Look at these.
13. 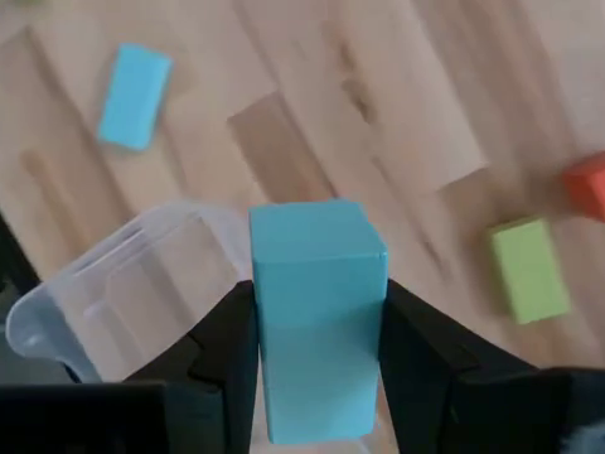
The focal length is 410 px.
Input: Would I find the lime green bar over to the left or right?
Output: right
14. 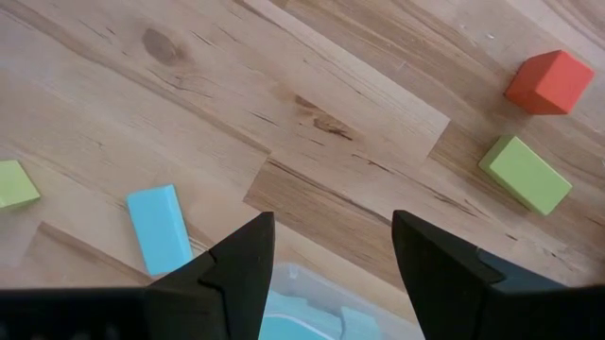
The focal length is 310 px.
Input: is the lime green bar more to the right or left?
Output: right
